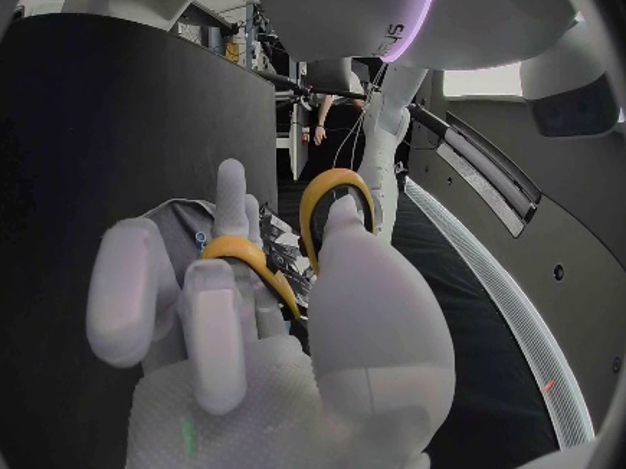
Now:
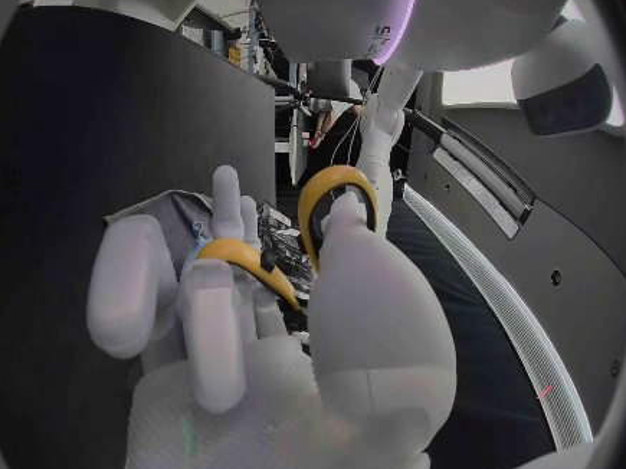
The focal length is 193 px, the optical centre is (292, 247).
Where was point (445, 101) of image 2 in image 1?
[446, 93]
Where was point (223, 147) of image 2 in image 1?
[224, 149]
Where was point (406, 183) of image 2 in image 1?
[408, 176]
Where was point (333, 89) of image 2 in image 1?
[333, 83]
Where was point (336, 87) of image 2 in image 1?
[336, 80]
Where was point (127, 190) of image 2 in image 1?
[126, 203]
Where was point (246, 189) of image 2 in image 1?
[249, 187]
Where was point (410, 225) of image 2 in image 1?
[412, 218]
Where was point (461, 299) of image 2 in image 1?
[464, 293]
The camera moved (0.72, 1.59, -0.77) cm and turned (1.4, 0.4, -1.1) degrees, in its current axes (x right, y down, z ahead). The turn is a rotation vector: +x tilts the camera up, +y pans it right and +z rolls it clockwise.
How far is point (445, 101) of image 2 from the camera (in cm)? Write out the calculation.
Same point in image 1: (446, 93)
Lens distortion: too large to triangulate
Depth ~ 155.6 cm
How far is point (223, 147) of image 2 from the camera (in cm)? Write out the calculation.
Same point in image 1: (224, 149)
Lens distortion: too large to triangulate
Depth ~ 39.7 cm
